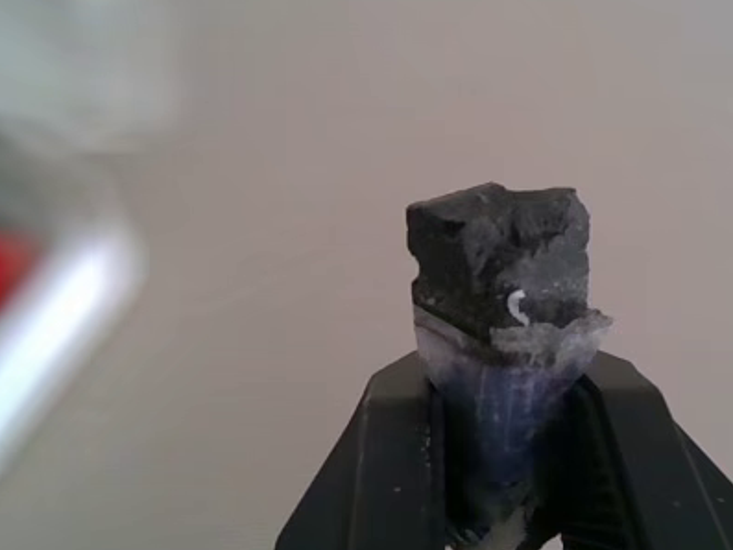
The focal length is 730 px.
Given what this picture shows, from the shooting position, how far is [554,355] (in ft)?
0.232

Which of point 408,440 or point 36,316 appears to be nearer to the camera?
point 408,440

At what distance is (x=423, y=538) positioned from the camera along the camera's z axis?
60mm

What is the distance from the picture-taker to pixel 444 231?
0.239 ft

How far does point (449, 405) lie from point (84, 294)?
97mm

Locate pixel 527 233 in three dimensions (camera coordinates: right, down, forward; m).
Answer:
(0.016, -0.004, 0.072)

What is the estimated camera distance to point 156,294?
0.493 feet

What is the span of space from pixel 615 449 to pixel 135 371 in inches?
4.05

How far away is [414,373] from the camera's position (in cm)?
8.2

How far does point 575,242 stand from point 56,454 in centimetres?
10.8

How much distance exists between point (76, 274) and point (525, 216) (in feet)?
0.354

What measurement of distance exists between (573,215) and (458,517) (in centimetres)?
3.5

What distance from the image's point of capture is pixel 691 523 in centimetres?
6.0

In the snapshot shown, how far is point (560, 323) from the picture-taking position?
0.071 metres

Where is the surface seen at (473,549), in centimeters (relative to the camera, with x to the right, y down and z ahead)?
(1.2, 3.1, 8.0)

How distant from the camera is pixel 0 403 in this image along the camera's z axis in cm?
13.7

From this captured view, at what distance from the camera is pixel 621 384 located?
0.248ft

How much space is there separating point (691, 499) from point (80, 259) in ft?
0.417

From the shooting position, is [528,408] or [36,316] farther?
[36,316]

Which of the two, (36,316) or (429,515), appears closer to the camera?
(429,515)

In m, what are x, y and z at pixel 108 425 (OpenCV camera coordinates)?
(-0.048, 0.028, 0.140)
